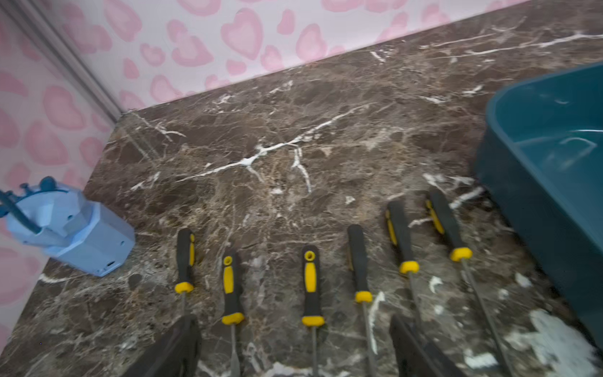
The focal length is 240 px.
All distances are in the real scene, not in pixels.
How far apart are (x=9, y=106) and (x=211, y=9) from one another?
31.2 centimetres

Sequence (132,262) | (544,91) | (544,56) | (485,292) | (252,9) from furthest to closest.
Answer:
(252,9) > (544,56) > (132,262) > (544,91) > (485,292)

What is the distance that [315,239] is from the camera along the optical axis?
0.24m

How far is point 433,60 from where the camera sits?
37.6cm

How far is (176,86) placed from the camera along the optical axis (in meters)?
0.47

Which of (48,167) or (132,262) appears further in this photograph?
(48,167)

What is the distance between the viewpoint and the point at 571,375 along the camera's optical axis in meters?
0.16

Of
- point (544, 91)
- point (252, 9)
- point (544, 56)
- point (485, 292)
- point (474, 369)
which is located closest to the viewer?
point (474, 369)

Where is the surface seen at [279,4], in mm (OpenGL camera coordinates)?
(-38, 286, -406)

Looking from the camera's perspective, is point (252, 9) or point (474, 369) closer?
point (474, 369)

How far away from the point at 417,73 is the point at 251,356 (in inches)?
15.46

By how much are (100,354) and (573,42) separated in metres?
0.65

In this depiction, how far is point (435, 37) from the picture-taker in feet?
1.35

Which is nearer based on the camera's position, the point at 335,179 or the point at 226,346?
the point at 226,346

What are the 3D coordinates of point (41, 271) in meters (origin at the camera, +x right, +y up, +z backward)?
(-0.327, -0.097, -0.290)

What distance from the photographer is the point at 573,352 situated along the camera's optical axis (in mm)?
162

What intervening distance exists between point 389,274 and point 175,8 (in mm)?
476

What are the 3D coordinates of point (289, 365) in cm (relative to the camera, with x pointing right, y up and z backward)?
(-1.0, -12.6, -18.2)

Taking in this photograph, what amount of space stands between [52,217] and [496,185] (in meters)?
0.38

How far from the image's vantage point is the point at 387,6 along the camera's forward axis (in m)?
0.43

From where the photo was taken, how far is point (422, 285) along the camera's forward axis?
0.654 ft

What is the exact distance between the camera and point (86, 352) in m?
0.21

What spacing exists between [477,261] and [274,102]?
32.3cm
